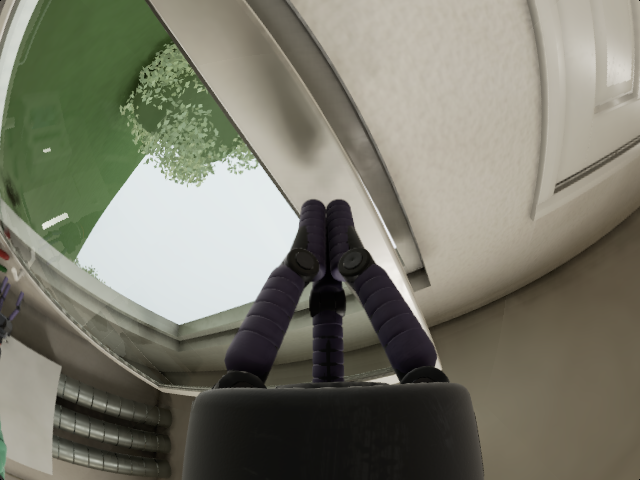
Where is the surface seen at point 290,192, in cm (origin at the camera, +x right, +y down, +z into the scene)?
(-2.0, -3.3, 16.3)

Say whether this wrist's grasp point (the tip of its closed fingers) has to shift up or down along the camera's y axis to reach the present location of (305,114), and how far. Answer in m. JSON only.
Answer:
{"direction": "up", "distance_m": 0.067}

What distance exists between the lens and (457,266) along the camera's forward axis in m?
0.451

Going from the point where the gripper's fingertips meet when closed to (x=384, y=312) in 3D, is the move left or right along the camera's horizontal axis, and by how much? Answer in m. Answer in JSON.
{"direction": "right", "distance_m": 0.017}

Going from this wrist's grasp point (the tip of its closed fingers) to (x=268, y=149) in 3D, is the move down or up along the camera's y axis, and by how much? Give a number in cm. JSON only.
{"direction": "up", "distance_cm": 5.0}

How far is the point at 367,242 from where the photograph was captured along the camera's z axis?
0.605ft

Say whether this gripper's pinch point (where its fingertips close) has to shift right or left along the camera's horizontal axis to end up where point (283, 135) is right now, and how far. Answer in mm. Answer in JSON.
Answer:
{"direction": "left", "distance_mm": 26}

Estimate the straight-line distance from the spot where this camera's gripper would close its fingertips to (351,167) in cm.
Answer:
4.9

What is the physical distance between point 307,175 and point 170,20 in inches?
5.92

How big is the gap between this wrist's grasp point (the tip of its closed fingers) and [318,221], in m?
0.015

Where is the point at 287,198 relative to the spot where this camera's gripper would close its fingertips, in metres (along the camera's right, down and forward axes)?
(-0.027, -0.022, 0.042)

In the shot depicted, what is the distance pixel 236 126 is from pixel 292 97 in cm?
4.3

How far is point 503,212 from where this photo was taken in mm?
337

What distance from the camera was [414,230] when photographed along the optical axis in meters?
0.356

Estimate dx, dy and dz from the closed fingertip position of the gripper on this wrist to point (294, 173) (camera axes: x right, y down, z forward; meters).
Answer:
(-0.020, -0.036, 0.025)

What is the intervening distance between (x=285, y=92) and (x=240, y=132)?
0.041 metres

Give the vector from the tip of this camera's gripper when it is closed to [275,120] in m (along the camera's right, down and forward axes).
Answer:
(-0.031, -0.065, 0.004)

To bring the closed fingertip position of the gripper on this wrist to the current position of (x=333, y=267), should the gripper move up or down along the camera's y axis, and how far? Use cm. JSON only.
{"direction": "down", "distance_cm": 1.9}

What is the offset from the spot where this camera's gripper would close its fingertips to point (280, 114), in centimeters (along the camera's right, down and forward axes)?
(-2.7, -6.8, 0.2)

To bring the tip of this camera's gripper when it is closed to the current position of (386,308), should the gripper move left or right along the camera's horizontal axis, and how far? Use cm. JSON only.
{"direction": "right", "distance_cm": 1.7}
